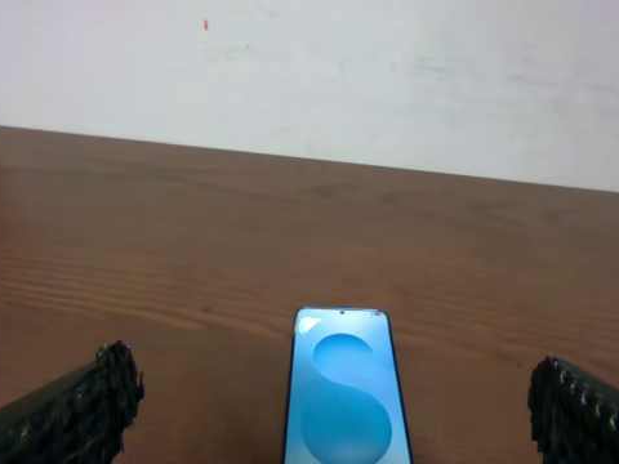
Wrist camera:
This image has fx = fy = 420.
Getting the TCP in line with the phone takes one centimetre right and fifteen centimetres down.
